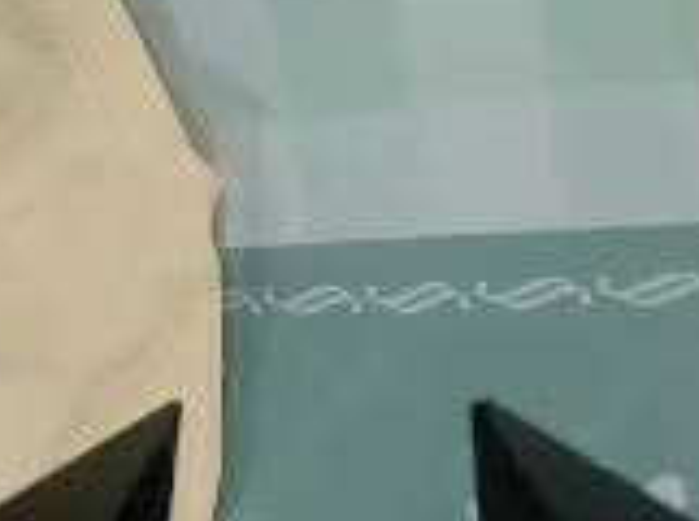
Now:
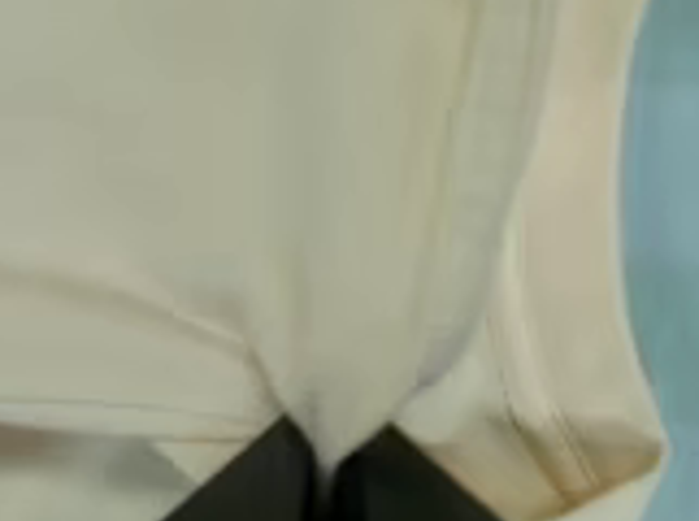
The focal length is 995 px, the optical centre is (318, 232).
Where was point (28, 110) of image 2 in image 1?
out of view
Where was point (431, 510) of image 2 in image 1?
on the gripper
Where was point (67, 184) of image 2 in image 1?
out of view
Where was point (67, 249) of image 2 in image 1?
out of view
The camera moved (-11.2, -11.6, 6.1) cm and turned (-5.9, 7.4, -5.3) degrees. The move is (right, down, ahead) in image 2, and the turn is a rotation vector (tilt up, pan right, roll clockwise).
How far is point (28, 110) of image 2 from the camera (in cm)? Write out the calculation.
Match in image 1: out of view, so can't triangulate
Depth ≈ 22.7 cm
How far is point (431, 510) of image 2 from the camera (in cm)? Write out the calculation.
Match in image 1: it moves with the camera, so can't triangulate
Depth ≈ 14.2 cm
